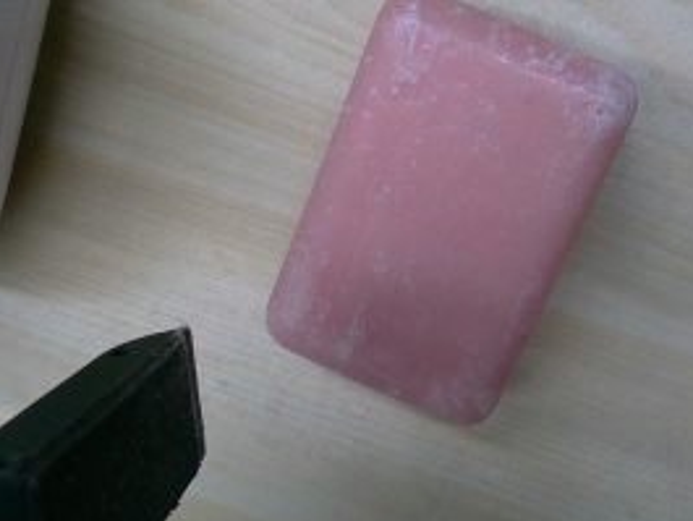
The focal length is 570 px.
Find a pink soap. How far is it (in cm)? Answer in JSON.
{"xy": [453, 208], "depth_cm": 10.9}
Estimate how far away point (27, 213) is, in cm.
15.3
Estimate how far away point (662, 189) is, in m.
0.132
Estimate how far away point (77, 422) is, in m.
0.064
